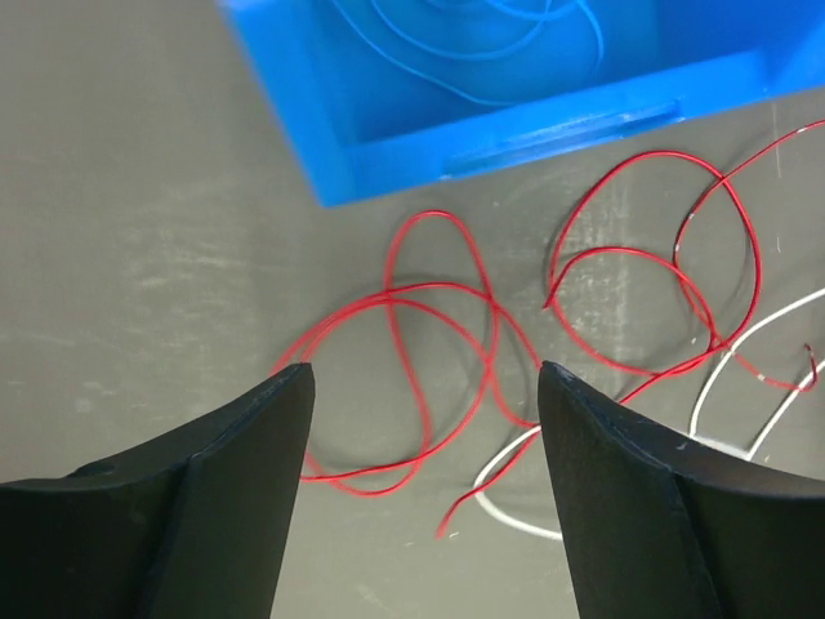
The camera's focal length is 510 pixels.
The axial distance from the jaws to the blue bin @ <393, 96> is 4 in.
